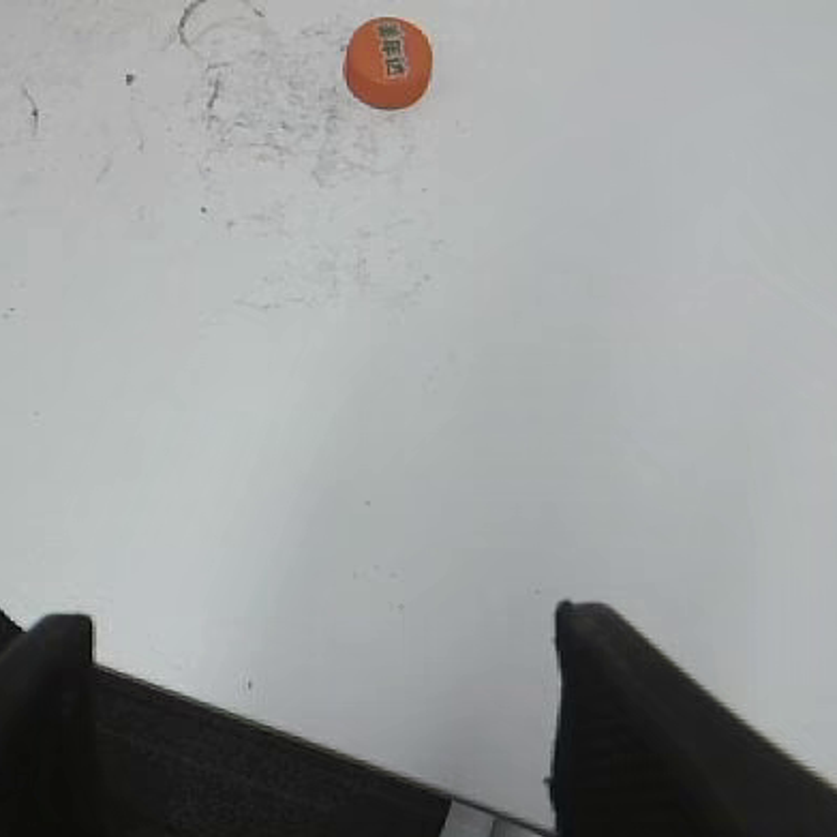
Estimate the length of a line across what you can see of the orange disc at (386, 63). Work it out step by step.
Physical span ≈ 2.9 cm
Endpoints: (345, 63), (431, 63)
Apparent span = 431 − 345 = 86 px
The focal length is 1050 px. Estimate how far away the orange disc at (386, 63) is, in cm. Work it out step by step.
Depth = focal length × physical span ÷ apparent span = 1050 × 2.9 ÷ 86 = 35.4 cm
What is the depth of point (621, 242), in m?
0.351
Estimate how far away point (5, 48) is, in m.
0.354
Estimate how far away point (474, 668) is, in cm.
30.3
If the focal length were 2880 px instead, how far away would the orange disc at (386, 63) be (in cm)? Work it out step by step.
Depth = focal length × physical span ÷ apparent span = 2880 × 2.9 ÷ 86 = 97.1 cm
